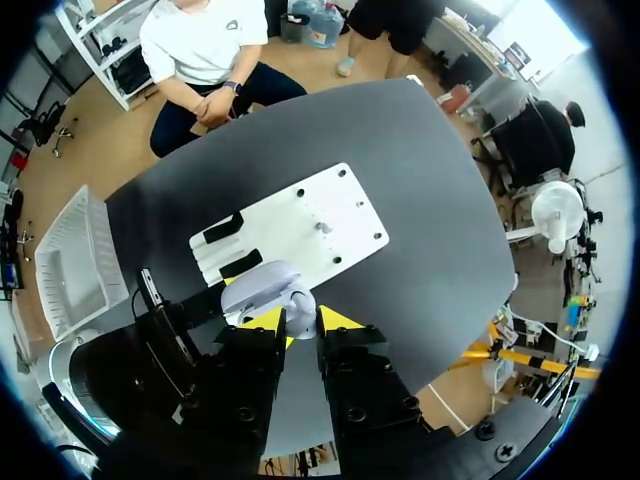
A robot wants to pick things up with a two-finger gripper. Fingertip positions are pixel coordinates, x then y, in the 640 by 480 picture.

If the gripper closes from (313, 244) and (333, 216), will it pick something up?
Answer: Yes

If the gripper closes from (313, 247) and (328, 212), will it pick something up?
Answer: Yes

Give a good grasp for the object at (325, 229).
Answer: [[316, 239], [327, 219]]

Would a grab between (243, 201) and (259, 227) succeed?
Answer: No

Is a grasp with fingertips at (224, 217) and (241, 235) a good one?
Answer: Yes

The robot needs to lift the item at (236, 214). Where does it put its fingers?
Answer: [[220, 219], [232, 243]]

